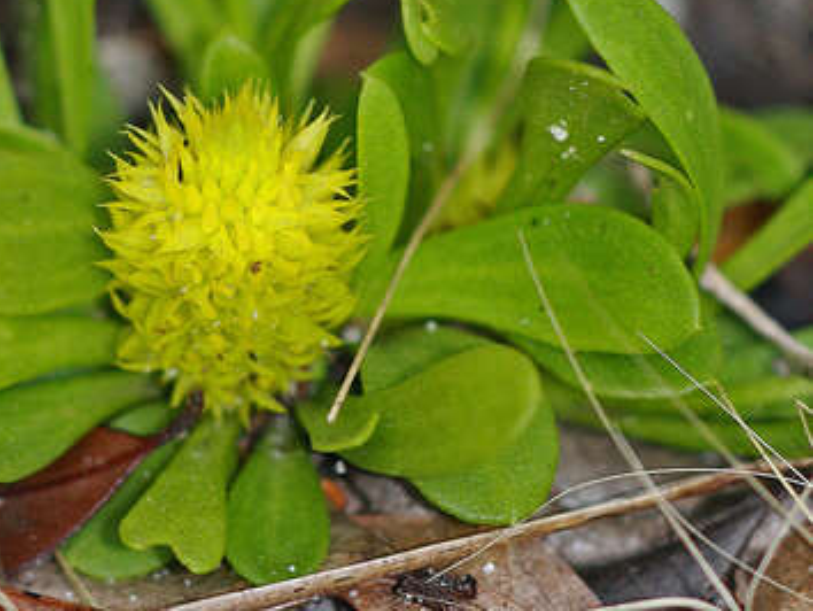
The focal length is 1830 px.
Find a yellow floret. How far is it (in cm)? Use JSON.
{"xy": [230, 249], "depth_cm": 10.4}
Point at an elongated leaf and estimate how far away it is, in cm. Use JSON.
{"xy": [573, 274], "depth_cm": 11.3}
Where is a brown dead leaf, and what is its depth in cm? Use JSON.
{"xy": [42, 504], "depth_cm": 11.4}
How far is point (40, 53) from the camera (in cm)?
13.5
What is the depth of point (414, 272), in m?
0.118
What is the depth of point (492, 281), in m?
0.116
